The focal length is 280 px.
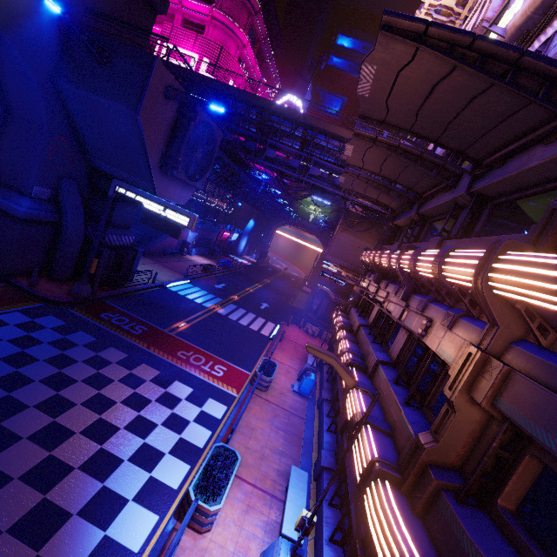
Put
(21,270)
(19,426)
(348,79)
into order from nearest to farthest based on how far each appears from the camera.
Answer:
(19,426), (21,270), (348,79)

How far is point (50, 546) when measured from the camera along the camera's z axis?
245 inches

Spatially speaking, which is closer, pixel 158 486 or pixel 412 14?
pixel 158 486

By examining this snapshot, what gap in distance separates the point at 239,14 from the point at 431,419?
53.2 metres

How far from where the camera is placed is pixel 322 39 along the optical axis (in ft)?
230

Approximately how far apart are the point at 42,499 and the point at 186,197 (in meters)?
17.7

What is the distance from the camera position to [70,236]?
659 inches

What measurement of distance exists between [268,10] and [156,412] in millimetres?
72355

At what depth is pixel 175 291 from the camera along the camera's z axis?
2442 centimetres

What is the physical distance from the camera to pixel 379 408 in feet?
26.5

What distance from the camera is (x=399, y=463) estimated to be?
588 cm

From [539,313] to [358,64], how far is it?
83.4 metres

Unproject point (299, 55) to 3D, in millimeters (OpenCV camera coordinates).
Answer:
(5077, -53154, 66312)

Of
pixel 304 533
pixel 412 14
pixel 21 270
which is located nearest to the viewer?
pixel 304 533

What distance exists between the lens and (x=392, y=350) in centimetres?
1040

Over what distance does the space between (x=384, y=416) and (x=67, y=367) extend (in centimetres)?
1205

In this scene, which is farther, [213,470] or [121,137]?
[121,137]

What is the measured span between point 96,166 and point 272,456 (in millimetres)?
19237

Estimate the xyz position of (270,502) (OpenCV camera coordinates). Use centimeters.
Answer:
(-27, 738, 917)

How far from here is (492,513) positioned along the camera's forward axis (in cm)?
427

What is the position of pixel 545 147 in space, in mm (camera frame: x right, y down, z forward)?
(5781, -2838, 6035)

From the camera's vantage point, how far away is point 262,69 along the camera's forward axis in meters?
50.9

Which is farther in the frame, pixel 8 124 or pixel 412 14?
pixel 412 14
